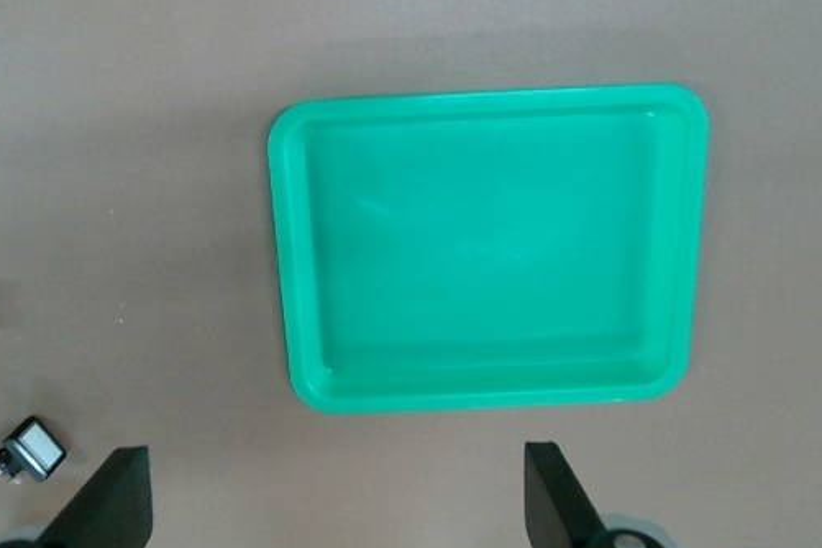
Please say if the green tray @ (486, 250) is on the left or right of the tool. Right
how far in front of the tool tip is the green tray @ (486, 250), along the approach Approx. 36.8 centimetres
